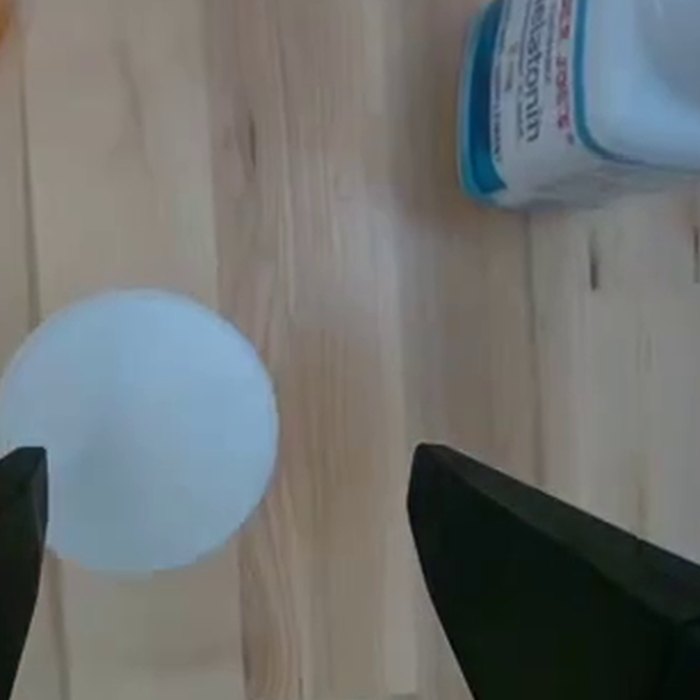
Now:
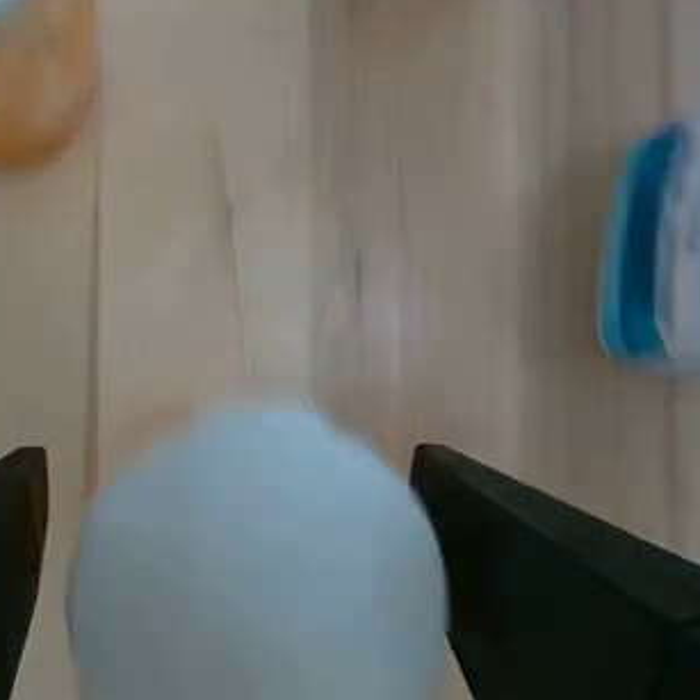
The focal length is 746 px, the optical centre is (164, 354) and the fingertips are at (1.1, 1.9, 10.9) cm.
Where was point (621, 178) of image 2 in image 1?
[469, 38]
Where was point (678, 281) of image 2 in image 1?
[502, 118]
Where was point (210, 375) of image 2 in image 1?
[130, 245]
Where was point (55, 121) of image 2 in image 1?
out of view
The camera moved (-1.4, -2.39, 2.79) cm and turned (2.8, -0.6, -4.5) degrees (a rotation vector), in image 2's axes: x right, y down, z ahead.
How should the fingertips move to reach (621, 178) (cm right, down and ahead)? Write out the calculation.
In image 1: (469, 38)
Lens distortion: small
Without the rotation = (469, 38) rotated by (-2.8, 0.6, 4.5) degrees = (495, 103)
Disparity in x = 495 − 621 = -126 px
Pixels from centre = 495 − 164 = 331 px
Depth = (focal length × move right − pixels from centre × move ahead) ÷ disparity = (746 × (-1.4) − 331 × 2.79) ÷ (-126) = (-1044.4 − 923.49) ÷ (-126) = -1967.89 ÷ (-126) = 15.6 cm
Right of the camera = (x − centre x) × depth ÷ focal length = (621 − 164) × 15.6 ÷ 746 = 9.6 cm
Down from the camera = (y − centre y) × depth ÷ focal length = (178 − 354) × 15.6 ÷ 746 = -3.7 cm
From the fingertips = (right, down, depth) − fingertips = (9.6, -3.7, 15.6) − (1.1, 1.9, 10.9) = (8.5, -5.6, 4.7) cm
Would the fingertips close on that exact spot? no
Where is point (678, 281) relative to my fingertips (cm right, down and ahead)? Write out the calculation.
In image 1: (502, 118)
Lens distortion: small
Without the rotation = (502, 118) rotated by (-2.8, 0.6, 4.5) degrees = (523, 184)
Disparity in x = 523 − 678 = -155 px
Pixels from centre = 523 − 164 = 359 px
Depth = (focal length × move right − pixels from centre × move ahead) ÷ disparity = (746 × (-1.4) − 359 × 2.79) ÷ (-155) = (-1044.4 − 1001.61) ÷ (-155) = -2046.01 ÷ (-155) = 13.2 cm
Right of the camera = (x − centre x) × depth ÷ focal length = (678 − 164) × 13.2 ÷ 746 = 9.1 cm
Down from the camera = (y − centre y) × depth ÷ focal length = (281 − 354) × 13.2 ÷ 746 = -1.3 cm
From the fingertips = (right, down, depth) − fingertips = (9.1, -1.3, 13.2) − (1.1, 1.9, 10.9) = (8.0, -3.2, 2.3) cm
Would the fingertips close on that exact spot? no
